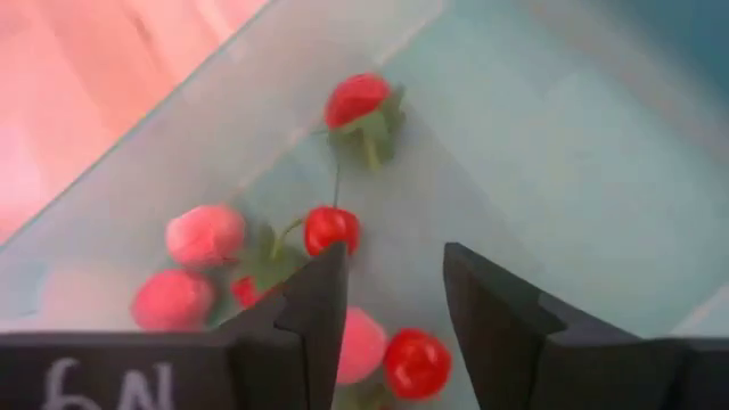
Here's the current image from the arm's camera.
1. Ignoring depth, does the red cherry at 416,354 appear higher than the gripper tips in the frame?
no
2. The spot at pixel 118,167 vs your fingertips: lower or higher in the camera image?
higher
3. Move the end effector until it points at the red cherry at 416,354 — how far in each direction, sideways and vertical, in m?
right 0.009, down 0.045
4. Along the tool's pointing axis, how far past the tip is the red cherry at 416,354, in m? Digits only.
0.013
